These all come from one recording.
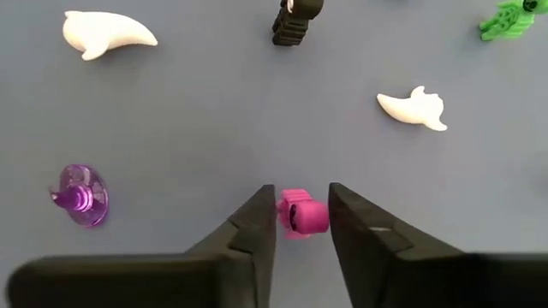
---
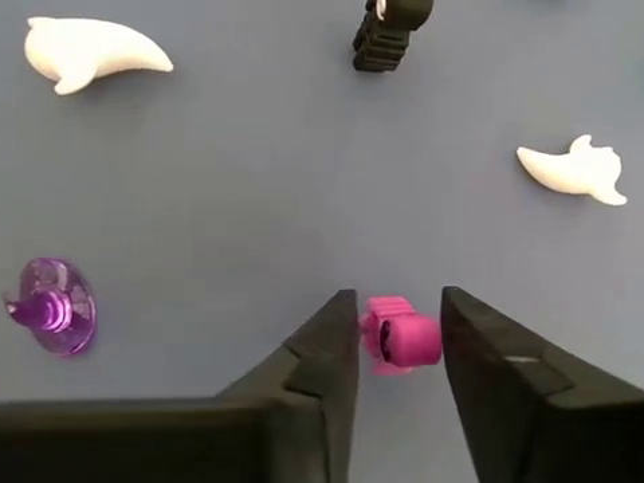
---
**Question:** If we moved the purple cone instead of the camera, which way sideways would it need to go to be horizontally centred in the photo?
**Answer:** right

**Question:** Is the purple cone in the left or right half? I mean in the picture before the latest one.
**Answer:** left

